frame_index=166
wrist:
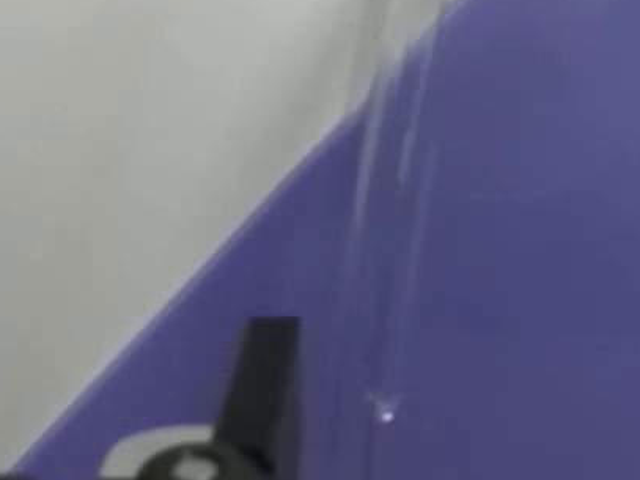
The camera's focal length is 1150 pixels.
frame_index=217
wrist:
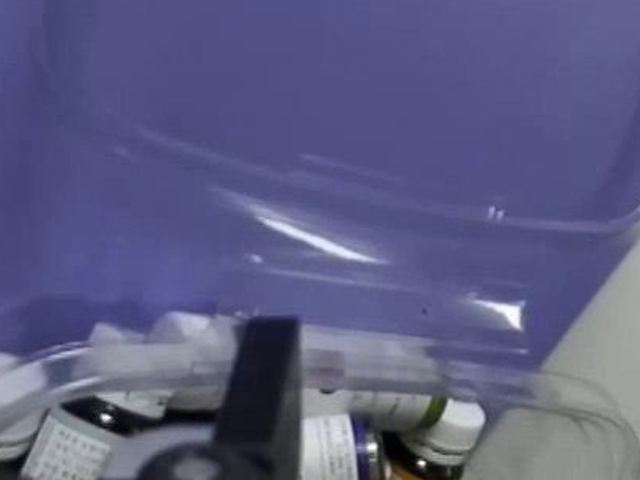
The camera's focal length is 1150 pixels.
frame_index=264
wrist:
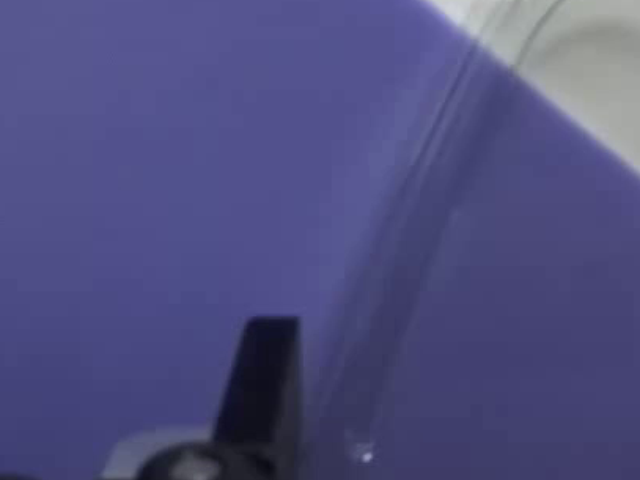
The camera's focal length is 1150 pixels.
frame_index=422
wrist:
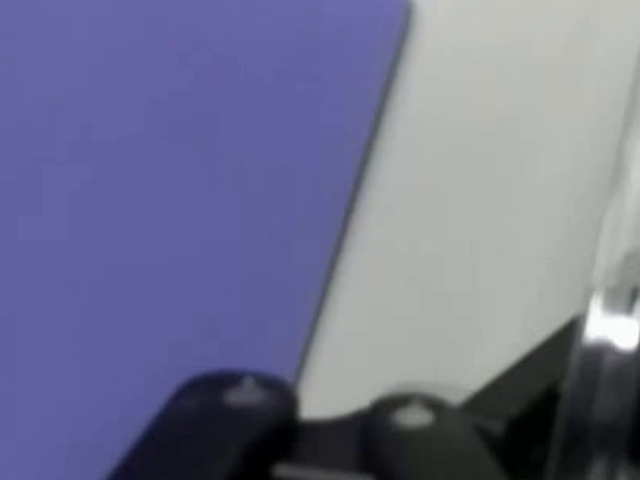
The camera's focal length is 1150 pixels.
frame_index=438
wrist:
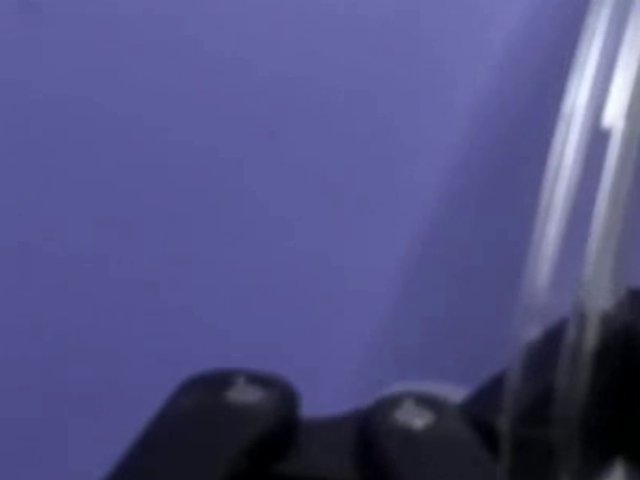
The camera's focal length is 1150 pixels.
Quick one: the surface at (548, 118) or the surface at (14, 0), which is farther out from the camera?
The surface at (548, 118).
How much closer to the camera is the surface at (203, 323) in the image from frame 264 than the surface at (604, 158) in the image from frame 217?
14.7cm.
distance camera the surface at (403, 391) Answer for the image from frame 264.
About 18.9cm.
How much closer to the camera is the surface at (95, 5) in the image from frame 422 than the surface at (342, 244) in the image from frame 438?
2.7cm.
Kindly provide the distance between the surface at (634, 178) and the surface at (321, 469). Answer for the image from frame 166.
About 7.4cm.
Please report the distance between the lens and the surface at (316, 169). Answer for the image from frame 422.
About 17.4cm.
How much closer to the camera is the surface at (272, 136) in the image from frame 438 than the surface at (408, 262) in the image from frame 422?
3.6cm.
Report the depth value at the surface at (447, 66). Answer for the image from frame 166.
About 17.6cm.
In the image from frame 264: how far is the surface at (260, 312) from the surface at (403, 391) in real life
About 3.0cm.
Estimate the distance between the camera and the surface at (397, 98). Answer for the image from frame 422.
About 17.7cm.
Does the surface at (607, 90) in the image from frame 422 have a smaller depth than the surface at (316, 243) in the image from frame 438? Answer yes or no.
No.
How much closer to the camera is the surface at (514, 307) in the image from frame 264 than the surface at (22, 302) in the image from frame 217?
7.1cm.
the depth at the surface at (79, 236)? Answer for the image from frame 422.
About 15.9cm.
